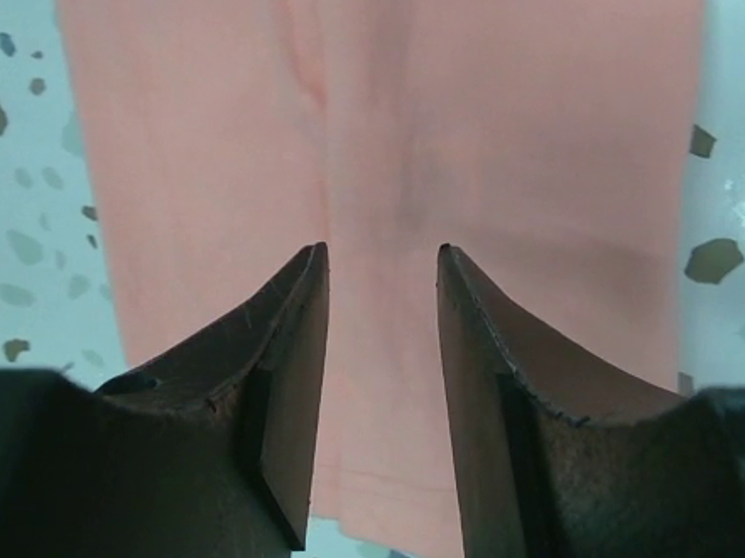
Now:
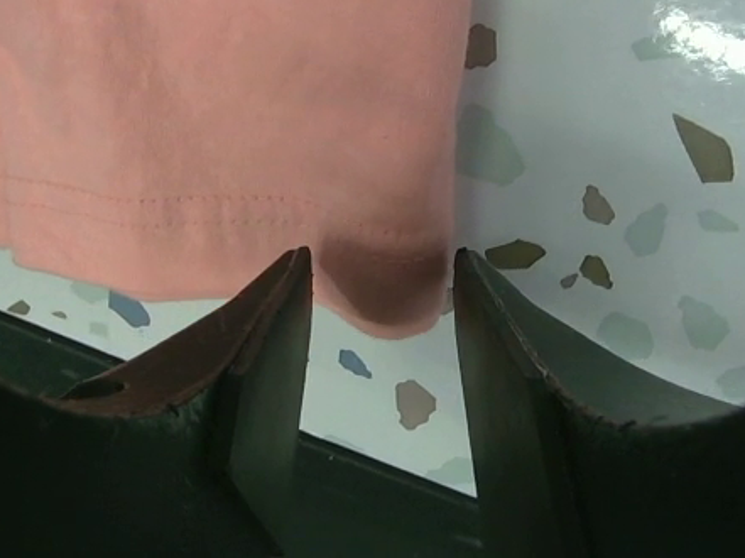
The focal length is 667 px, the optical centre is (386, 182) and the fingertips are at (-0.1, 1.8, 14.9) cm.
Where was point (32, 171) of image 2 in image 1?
[362, 466]
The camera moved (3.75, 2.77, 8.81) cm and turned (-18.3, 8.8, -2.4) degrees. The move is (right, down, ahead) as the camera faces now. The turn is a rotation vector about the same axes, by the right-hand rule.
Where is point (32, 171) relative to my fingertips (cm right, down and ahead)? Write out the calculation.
Match in image 1: (362, 466)
Lens distortion: small
Corrected for the turn = (362, 466) rotated by (18.3, -8.8, 2.4) degrees = (256, 237)
Disparity in x = 256 - 32 = 224 px
Pixels from centre = 256 - 386 = -130 px
Depth = (focal length × move right - pixels from centre × move ahead) / disparity = (667 × 3.75 - (-130) × 8.81) / 224 = (2501.25 - (-1145.3)) / 224 = 3646.55 / 224 = 16.3 cm
Right of the camera = (x - centre x) × depth / focal length = (32 - 386) × 16.3 / 667 = -8.7 cm
Down from the camera = (y - centre y) × depth / focal length = (171 - 182) × 16.3 / 667 = -0.3 cm
Offset = (right, down, depth) - fingertips = (-8.7, -0.3, 16.3) - (-0.1, 1.8, 14.9) = (-8.6, -2.1, 1.4) cm
Between the fingers? no
